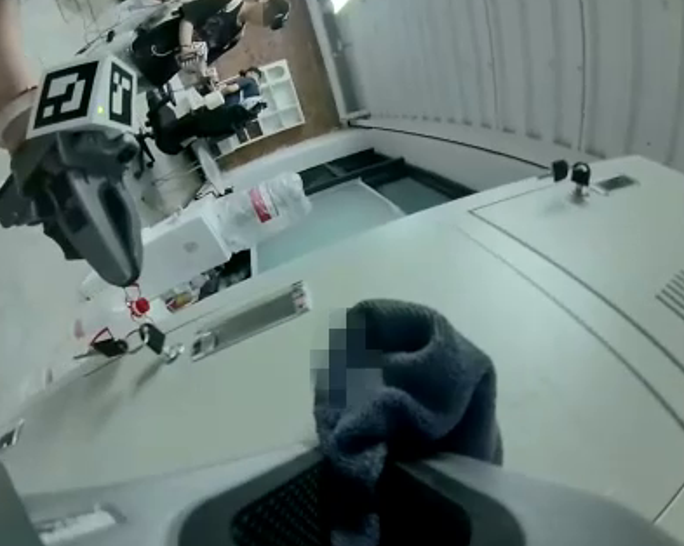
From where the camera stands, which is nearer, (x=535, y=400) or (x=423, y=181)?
(x=535, y=400)

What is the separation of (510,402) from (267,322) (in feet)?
0.574

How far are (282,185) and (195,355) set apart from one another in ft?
4.107

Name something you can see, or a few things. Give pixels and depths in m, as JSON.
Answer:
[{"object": "cloth", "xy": [394, 385], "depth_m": 0.087}, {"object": "door", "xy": [585, 367], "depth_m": 0.102}]

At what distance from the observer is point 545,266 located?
0.167 metres

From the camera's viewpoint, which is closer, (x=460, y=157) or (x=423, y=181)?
(x=460, y=157)

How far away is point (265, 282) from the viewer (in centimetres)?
25.0

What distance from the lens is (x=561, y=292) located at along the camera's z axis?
14.4cm

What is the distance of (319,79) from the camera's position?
3.956 meters

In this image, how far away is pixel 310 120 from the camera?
4.251 m

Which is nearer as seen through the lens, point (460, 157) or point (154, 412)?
point (154, 412)

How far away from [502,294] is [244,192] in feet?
4.632

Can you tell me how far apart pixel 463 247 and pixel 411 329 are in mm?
143

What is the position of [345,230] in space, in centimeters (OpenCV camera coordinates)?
(2.6, -33.8, 208.1)

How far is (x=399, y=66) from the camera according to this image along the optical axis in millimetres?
2740

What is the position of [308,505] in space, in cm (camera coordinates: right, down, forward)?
(-1.3, 7.7, 6.8)

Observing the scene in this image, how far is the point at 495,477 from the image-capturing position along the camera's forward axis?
55mm

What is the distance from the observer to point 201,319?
236 millimetres
